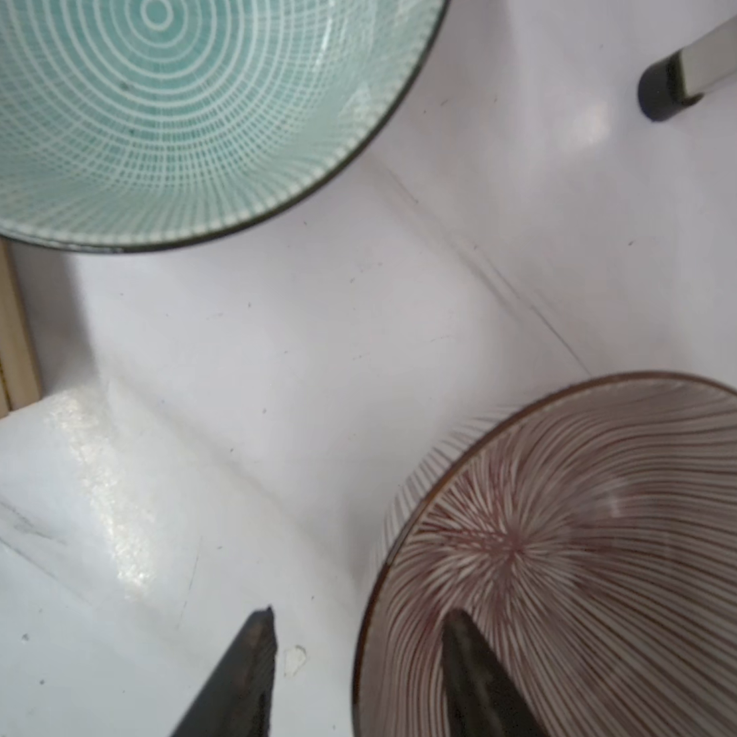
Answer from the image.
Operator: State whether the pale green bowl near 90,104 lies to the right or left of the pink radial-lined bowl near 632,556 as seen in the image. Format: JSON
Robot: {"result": "left"}
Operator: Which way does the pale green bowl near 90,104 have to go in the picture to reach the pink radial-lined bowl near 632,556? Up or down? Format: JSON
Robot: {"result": "down"}
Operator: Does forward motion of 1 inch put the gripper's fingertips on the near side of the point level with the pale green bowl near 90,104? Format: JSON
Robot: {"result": true}
